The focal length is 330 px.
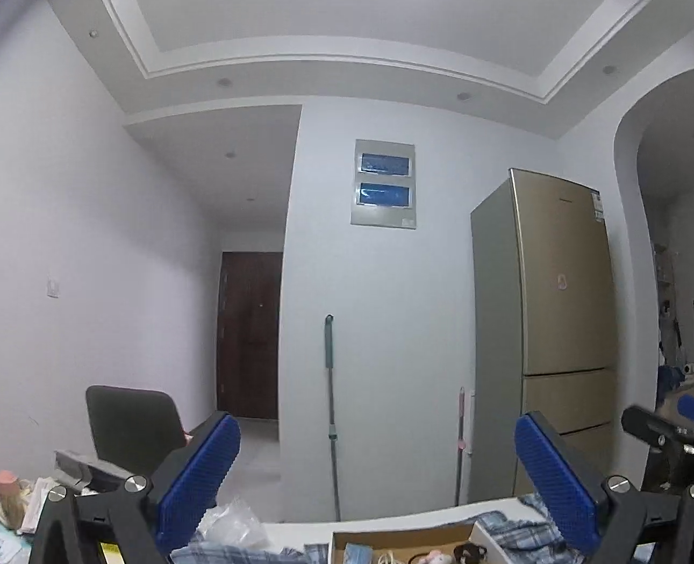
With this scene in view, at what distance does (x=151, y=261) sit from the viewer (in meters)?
2.418

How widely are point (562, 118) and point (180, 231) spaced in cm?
332.9

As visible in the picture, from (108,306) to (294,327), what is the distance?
140.5cm

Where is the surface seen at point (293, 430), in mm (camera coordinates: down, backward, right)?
(685, -1415, -263)

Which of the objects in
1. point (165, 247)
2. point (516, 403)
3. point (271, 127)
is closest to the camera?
point (516, 403)

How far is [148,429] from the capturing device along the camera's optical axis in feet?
2.623

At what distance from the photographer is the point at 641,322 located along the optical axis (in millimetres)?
1170

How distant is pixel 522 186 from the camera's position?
3.801 feet

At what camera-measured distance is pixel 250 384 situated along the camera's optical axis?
3.968 metres

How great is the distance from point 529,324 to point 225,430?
47.07 inches

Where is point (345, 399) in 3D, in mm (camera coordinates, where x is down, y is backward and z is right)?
(539, -1460, -13)

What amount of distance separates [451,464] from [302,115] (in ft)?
6.751

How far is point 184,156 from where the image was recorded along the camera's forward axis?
232.5 cm

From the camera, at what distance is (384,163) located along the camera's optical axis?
1.692m

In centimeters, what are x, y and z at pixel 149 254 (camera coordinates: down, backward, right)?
(-26.3, -236.6, -163.0)

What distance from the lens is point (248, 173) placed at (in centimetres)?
270.9

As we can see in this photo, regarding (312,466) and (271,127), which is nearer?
(312,466)

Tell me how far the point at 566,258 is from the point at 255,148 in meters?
2.167

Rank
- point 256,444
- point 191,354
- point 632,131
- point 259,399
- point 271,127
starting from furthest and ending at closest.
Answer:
point 259,399, point 191,354, point 256,444, point 271,127, point 632,131

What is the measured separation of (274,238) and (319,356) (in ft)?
10.248

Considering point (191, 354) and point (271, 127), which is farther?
point (191, 354)

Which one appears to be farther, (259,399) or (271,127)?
(259,399)

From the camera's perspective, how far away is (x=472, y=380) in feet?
4.931
